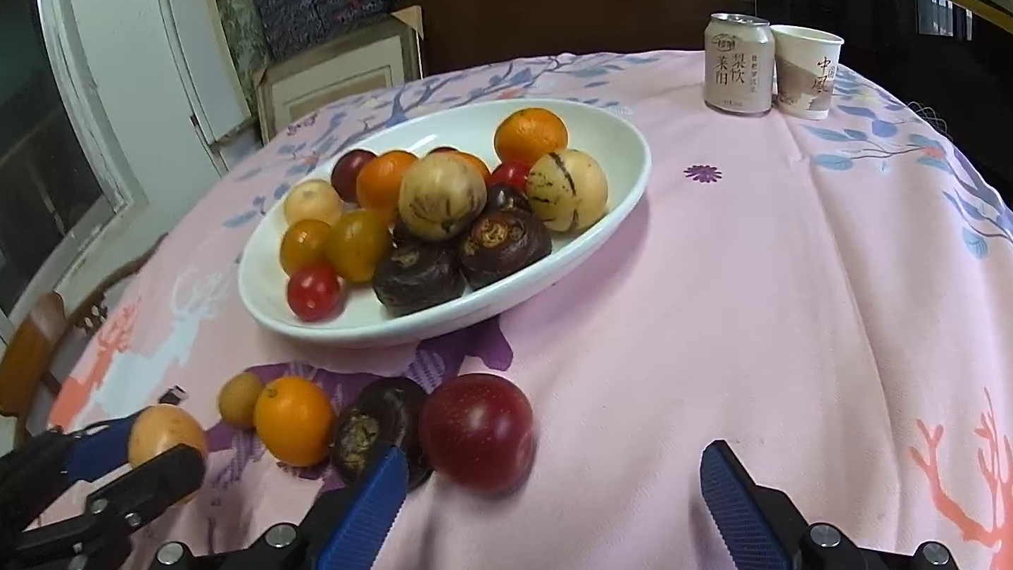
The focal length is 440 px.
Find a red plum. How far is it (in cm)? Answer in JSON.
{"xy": [477, 432], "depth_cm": 12.6}
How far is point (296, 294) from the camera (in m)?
0.187
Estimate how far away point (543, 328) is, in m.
0.190
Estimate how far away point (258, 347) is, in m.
0.212
